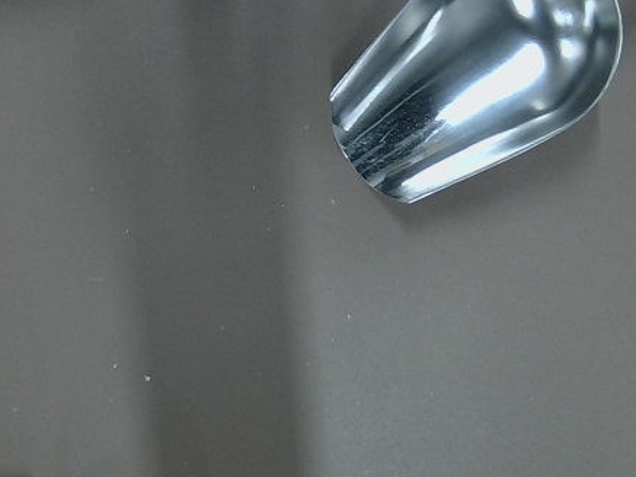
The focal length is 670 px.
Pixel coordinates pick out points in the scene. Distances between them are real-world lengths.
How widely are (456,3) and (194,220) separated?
0.18m

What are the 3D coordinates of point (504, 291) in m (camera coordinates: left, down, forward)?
(-0.101, 0.029, 0.363)

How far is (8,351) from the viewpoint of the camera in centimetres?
39.2

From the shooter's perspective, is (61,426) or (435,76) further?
(61,426)

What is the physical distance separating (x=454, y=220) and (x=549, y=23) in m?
0.11

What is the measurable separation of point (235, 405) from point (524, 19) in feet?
0.84

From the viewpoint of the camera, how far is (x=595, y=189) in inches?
13.91

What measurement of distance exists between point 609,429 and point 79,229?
12.28 inches

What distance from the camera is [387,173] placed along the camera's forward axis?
350 mm

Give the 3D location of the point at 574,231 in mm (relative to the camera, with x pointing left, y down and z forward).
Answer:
(-137, -4, 356)

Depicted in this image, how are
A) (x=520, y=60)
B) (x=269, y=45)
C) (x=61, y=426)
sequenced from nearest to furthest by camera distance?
1. (x=520, y=60)
2. (x=269, y=45)
3. (x=61, y=426)

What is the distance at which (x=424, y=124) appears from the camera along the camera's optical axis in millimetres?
338

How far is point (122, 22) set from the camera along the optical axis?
1.216 ft

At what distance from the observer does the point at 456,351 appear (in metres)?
0.37

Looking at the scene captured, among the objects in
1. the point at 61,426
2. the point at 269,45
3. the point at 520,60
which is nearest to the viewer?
the point at 520,60

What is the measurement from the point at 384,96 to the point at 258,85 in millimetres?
73

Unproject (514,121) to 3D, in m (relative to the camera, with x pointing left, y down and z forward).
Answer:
(-0.098, -0.058, 0.330)

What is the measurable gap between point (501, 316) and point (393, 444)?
0.09 meters

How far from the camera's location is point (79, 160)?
1.244 feet

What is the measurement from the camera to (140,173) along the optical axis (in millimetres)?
376

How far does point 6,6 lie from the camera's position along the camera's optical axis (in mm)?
376

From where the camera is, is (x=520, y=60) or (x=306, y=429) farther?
(x=306, y=429)
